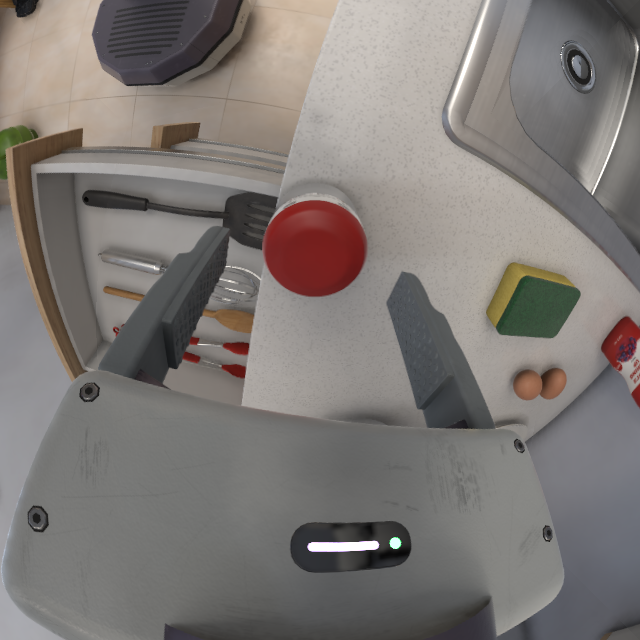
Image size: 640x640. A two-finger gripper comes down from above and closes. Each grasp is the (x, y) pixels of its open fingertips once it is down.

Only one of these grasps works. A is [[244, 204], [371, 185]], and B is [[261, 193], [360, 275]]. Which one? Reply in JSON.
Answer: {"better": "B", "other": "slips"}

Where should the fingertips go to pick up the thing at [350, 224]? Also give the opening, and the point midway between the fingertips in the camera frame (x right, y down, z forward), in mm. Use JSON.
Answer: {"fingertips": [[250, 235], [379, 237]], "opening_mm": 83, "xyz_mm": [-3, -54, 177]}

